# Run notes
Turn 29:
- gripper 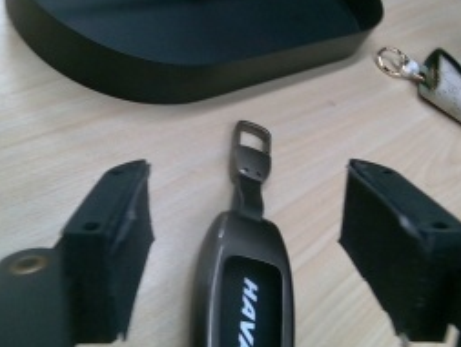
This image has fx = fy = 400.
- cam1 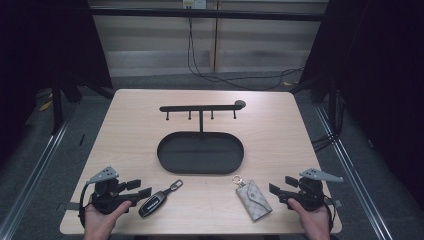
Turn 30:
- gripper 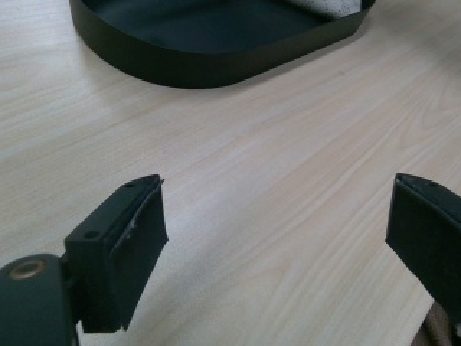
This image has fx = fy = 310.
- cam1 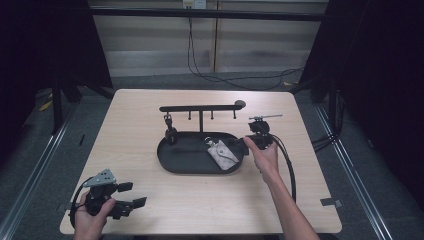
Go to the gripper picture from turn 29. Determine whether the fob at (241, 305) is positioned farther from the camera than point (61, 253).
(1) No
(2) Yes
(2)
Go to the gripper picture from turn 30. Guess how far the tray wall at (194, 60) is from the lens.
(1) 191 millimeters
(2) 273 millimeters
(1)
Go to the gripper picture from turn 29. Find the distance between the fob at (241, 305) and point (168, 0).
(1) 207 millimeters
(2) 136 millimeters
(1)
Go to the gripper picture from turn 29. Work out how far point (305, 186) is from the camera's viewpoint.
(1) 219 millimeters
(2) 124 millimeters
(1)
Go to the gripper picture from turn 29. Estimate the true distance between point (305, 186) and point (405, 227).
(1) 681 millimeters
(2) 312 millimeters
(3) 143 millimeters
(3)
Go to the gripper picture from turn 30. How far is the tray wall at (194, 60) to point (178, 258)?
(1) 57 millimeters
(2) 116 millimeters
(2)
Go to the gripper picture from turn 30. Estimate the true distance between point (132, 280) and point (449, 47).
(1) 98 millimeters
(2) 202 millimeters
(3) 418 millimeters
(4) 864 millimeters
(3)
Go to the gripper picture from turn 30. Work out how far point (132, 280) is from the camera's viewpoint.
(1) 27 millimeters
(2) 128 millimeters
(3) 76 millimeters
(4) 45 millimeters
(3)
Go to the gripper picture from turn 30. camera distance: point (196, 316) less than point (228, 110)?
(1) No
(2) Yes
(2)
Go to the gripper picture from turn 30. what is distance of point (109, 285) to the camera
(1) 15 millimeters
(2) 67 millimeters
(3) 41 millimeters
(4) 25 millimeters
(2)
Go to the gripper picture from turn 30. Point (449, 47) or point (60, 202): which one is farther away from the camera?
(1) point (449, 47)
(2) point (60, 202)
(1)
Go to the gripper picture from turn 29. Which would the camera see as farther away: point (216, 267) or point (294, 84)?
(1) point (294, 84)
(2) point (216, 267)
(1)
